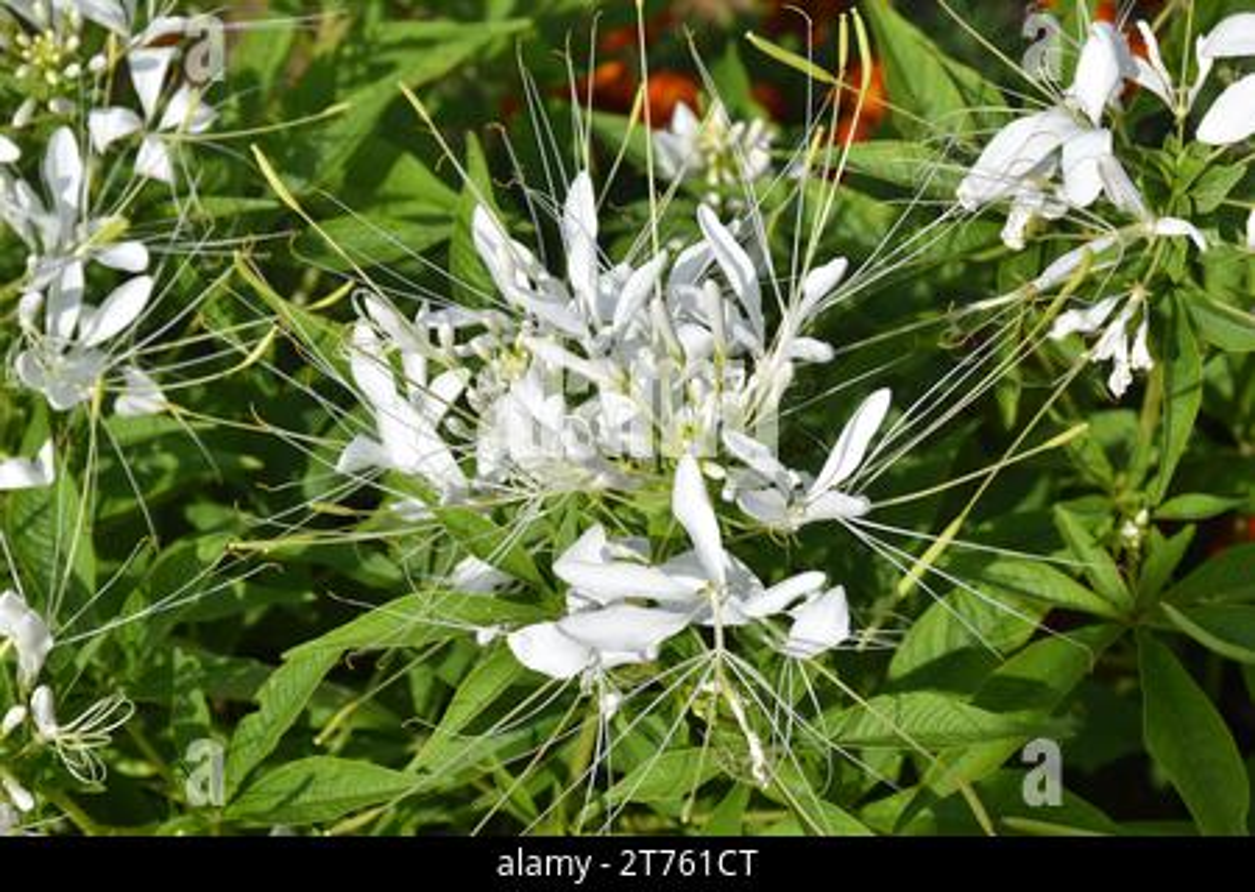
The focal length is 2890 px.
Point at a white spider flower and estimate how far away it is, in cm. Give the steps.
Pixel: (670, 597)
Opposite edges: (508, 636), (843, 589)
Span in pixels = sqrt((843 - 508)**2 + (636 - 589)**2) = 338 px
Physical span ~ 6.3 cm
Distance from the camera = focal length * physical span / span in pixels = 2890 * 6.3 / 338 = 53.9 cm
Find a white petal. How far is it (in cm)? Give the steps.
Pixel: (581, 241)
Opposite edges: (581, 171), (589, 313)
Span in pixels = sqrt((589 - 581)**2 + (313 - 171)**2) = 142 px
Physical span ~ 2.8 cm
Distance from the camera = focal length * physical span / span in pixels = 2890 * 2.8 / 142 = 57.0 cm
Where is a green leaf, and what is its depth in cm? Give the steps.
Pixel: (336, 645)
Opposite edges: (227, 759), (534, 609)
Span in pixels = sqrt((534 - 227)**2 + (759 - 609)**2) = 342 px
Physical span ~ 6.8 cm
Distance from the camera = focal length * physical span / span in pixels = 2890 * 6.8 / 342 = 57.5 cm
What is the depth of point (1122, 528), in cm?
63.4
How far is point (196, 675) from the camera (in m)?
0.627
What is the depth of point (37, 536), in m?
0.625
